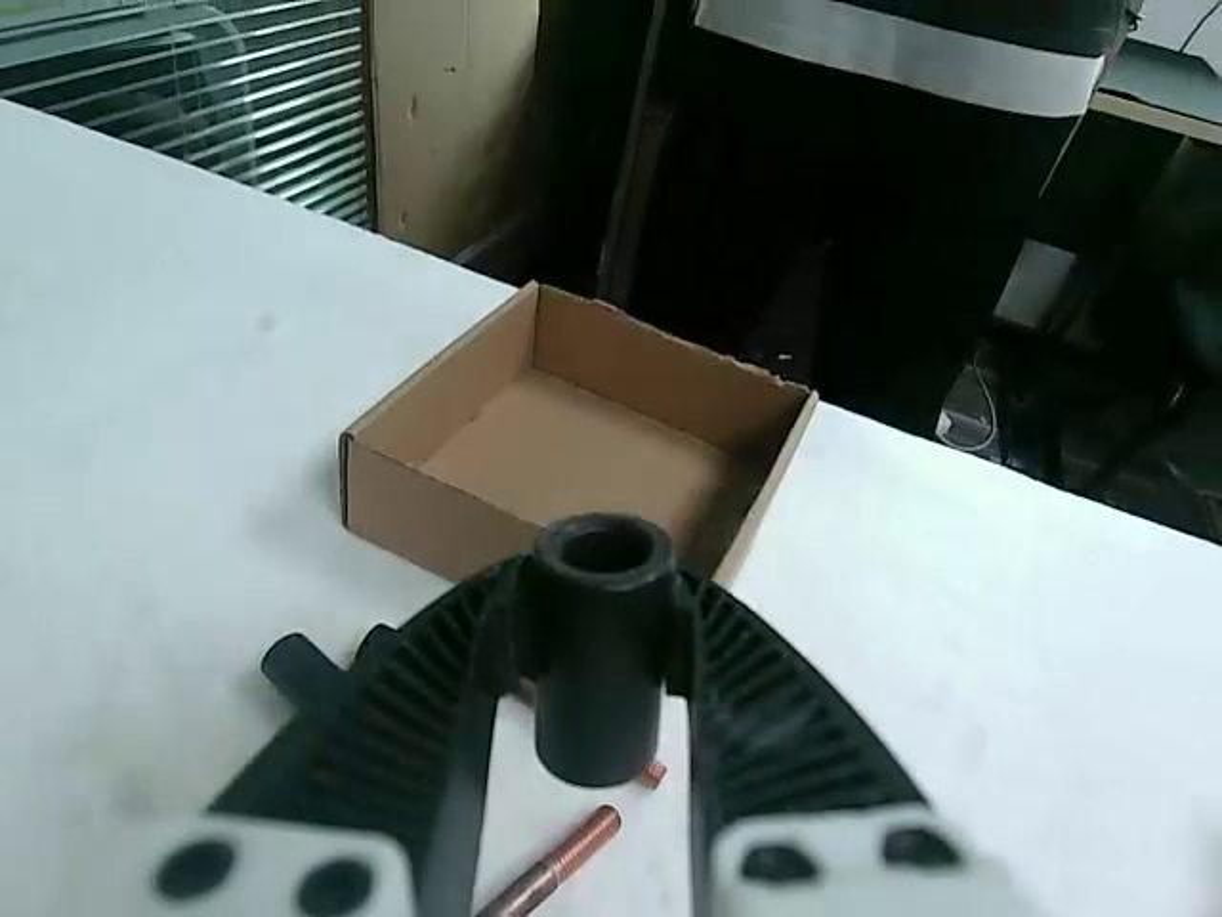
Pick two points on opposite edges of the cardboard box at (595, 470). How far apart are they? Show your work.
Physical span: about 15.1 cm
Edge pixels: (399, 387), (751, 536)
Span in pixels = sqrt((751 - 399)^2 + (536 - 387)^2) = 382 px
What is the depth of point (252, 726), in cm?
28.1
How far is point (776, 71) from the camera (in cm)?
81.1
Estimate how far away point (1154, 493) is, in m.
1.641
